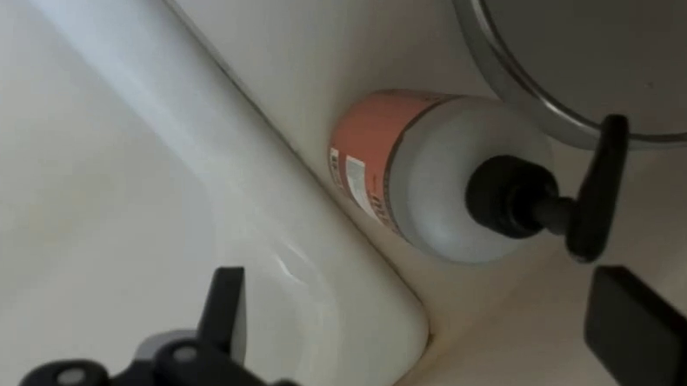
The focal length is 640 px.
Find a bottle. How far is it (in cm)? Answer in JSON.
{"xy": [439, 156], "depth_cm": 23.9}
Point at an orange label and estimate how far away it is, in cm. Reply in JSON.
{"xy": [382, 115], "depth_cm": 28.9}
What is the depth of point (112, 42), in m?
0.312
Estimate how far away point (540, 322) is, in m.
0.370
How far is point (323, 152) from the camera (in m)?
0.352
